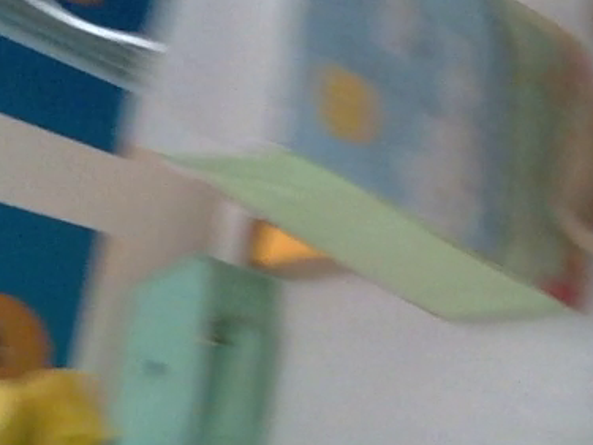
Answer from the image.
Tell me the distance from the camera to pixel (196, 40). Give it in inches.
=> 12.2
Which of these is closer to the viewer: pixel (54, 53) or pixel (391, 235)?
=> pixel (391, 235)
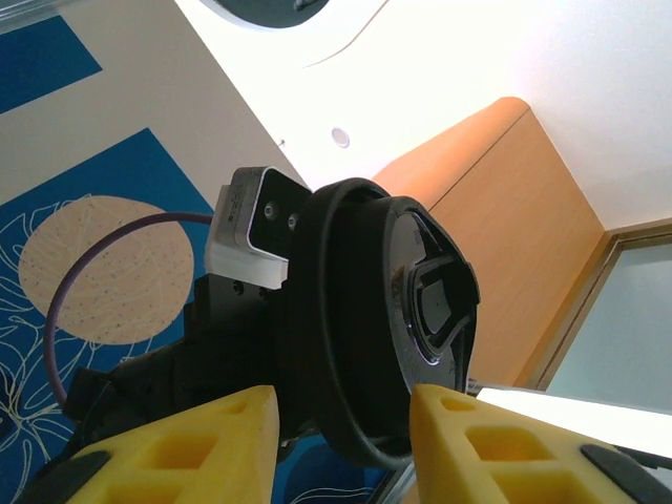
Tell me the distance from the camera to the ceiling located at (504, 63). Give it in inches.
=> 58.0
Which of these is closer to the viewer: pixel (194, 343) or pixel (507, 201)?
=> pixel (194, 343)
